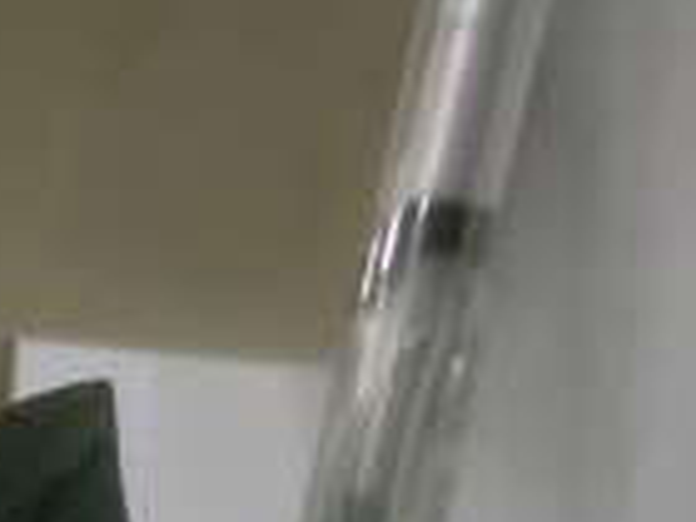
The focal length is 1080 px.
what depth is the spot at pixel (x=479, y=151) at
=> 104 mm.
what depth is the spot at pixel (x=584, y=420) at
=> 166 mm.
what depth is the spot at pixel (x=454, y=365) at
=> 103 mm.
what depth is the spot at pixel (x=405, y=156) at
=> 106 mm.
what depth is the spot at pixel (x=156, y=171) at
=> 164 mm.
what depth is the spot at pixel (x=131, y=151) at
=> 162 mm.
